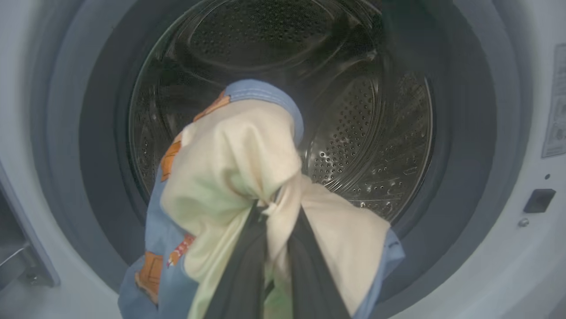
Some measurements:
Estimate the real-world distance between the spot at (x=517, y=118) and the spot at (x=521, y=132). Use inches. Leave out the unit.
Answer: 0.4
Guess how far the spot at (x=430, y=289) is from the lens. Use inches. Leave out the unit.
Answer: 7.6
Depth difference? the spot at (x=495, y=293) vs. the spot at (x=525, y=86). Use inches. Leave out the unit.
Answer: 2.8
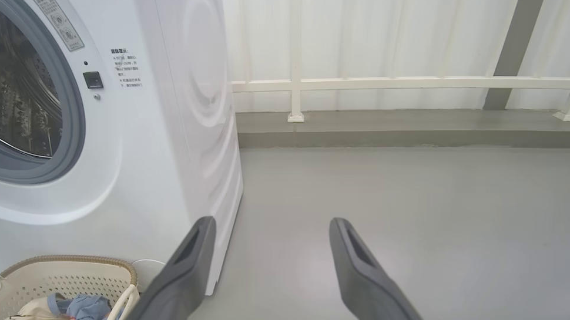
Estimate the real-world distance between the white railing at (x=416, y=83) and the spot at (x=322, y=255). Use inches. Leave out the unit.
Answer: 31.8
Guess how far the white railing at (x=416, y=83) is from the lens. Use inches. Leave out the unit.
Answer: 45.5
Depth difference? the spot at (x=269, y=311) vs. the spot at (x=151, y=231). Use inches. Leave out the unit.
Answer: 3.2
